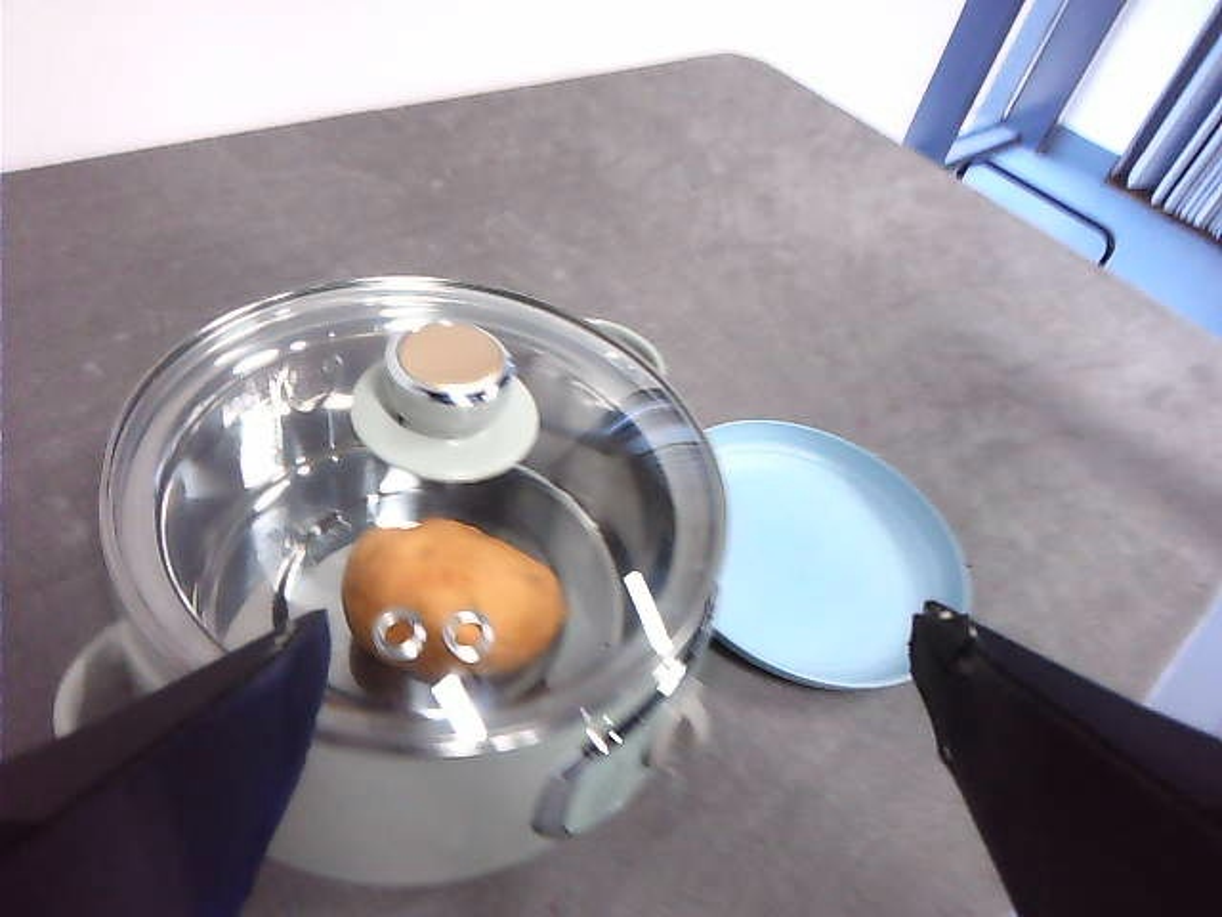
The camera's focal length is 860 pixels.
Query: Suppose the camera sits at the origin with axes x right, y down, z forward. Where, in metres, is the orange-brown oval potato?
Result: [-0.074, 0.043, 0.347]
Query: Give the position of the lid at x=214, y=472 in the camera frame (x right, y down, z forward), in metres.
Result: [-0.176, 0.006, 0.374]
